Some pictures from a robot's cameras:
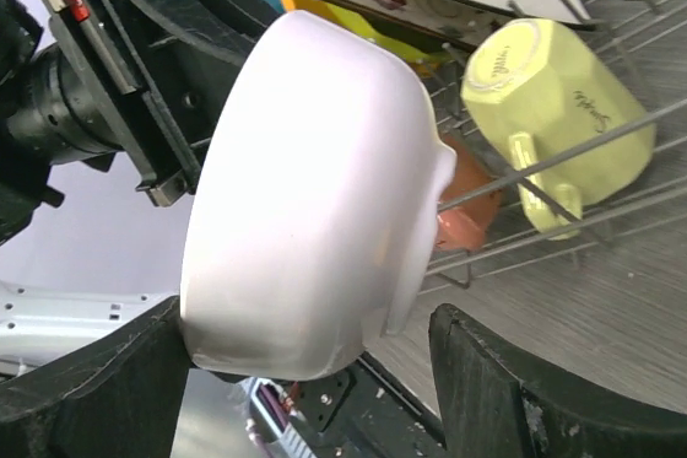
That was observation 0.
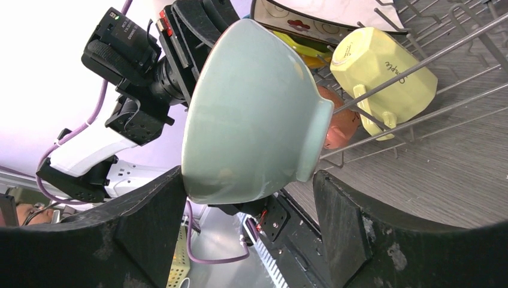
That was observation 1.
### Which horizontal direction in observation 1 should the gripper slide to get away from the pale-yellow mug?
left

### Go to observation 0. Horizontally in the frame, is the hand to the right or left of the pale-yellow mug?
left

